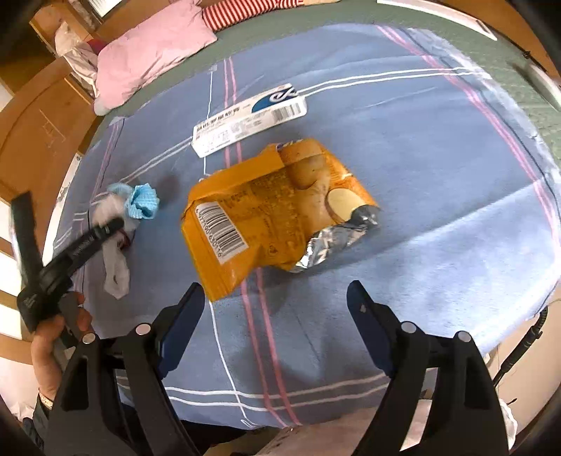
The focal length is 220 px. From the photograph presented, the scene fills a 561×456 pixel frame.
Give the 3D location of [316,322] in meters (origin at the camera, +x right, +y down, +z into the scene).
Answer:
(0.027, 0.065, 0.138)

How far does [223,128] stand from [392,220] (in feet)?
0.648

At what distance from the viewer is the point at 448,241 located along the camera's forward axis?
0.127 m

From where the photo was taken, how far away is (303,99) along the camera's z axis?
209 millimetres

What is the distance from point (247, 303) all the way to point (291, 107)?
0.659ft

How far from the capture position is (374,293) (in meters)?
0.133

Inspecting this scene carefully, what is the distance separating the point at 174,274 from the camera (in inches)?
7.46

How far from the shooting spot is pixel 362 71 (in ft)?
0.732

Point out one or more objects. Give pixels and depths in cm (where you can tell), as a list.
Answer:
- white box [246,118]: 21.6 cm
- blue wrapper [144,201]: 19.2 cm
- blue blanket [404,147]: 16.7 cm
- orange chip bag [267,206]

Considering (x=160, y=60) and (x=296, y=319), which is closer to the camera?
(x=296, y=319)

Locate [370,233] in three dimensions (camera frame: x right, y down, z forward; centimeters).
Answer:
(6.9, 0.4, 15.0)

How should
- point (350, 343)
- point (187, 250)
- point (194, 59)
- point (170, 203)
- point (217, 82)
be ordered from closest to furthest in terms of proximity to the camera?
point (350, 343), point (187, 250), point (170, 203), point (217, 82), point (194, 59)

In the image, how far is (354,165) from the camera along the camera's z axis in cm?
17.5

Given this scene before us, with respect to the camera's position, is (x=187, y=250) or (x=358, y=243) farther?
(x=187, y=250)

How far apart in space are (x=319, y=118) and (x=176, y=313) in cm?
22.0

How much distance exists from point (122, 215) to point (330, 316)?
234 millimetres

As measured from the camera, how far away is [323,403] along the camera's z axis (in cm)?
11.4

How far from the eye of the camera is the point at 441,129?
159mm
